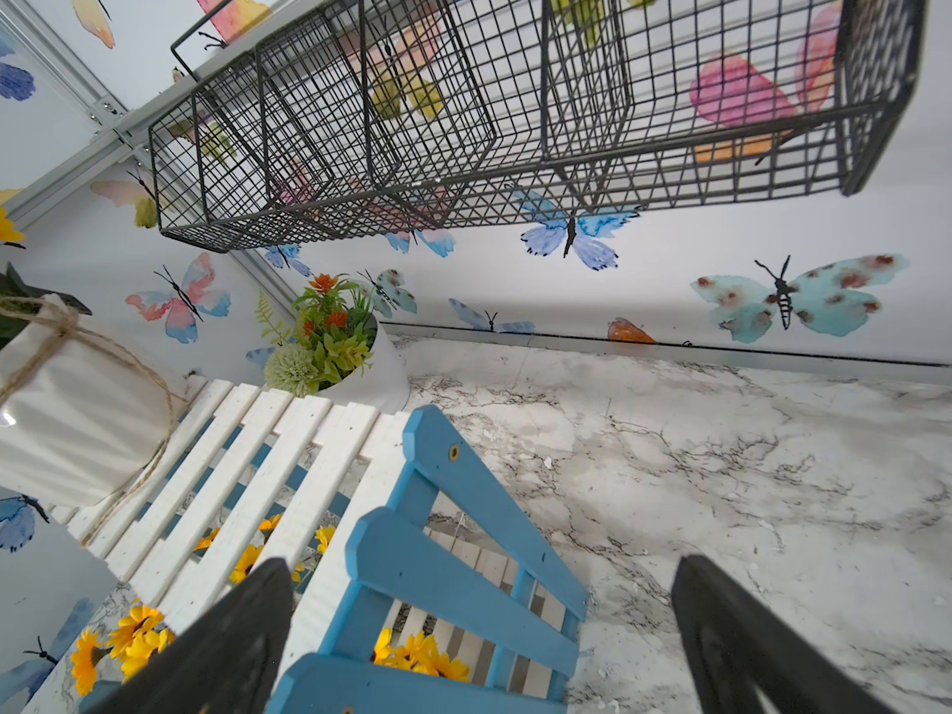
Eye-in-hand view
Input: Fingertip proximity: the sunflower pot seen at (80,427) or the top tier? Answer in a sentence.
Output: It would be the sunflower pot.
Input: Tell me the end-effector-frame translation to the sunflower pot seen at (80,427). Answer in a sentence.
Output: You'd move 202 mm left, 34 mm down and 102 mm forward.
